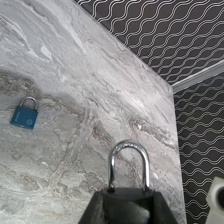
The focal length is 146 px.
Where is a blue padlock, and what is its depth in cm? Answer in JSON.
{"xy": [24, 117], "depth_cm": 27.9}
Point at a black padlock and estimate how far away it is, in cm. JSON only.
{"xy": [128, 212], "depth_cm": 7.8}
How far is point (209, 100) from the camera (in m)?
0.740
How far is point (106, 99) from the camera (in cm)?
46.2
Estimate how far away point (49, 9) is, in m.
0.395
